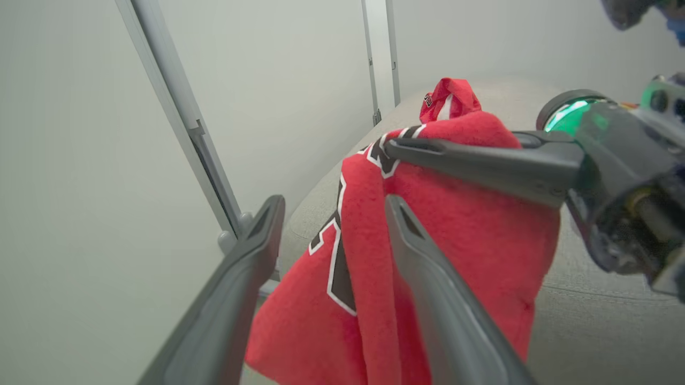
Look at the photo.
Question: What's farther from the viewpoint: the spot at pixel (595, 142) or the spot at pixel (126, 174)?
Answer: The spot at pixel (126, 174)

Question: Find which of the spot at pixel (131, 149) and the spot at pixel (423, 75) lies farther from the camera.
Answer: The spot at pixel (423, 75)

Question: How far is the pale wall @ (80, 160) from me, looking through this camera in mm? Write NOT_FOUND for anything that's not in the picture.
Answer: 382 millimeters

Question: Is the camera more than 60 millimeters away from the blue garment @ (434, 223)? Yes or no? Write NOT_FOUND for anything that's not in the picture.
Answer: NOT_FOUND

